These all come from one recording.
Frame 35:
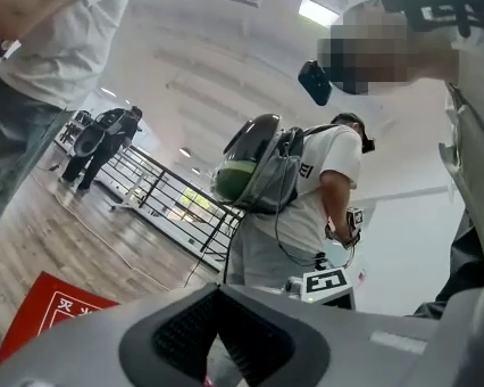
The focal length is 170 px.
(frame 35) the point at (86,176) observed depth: 6.2 ft.
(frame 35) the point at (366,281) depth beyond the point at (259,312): 4.9 ft.
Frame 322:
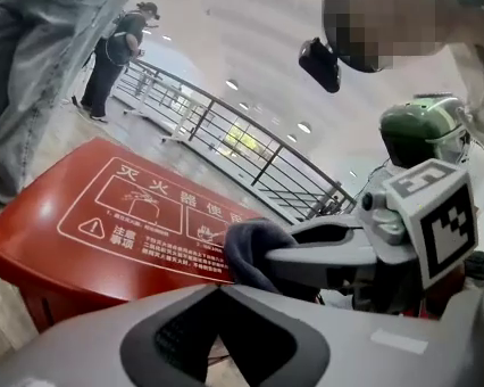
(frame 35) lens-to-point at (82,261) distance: 2.8 ft.
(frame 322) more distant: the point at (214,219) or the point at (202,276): The point at (214,219).
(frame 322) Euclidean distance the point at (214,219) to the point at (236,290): 0.4 ft.
